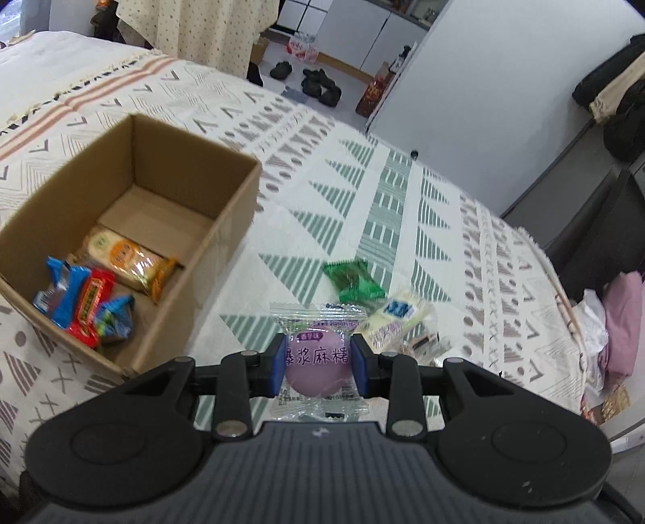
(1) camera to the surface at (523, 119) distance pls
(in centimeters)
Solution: 111.0 centimeters.
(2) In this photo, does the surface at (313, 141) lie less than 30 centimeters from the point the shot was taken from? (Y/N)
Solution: N.
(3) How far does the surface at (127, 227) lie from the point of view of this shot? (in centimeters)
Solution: 25.4 centimeters.
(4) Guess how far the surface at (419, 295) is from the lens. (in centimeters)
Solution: 37.3 centimeters.
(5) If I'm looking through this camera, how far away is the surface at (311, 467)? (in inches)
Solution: 1.9 inches.
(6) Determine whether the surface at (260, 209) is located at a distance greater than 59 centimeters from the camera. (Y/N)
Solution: N.
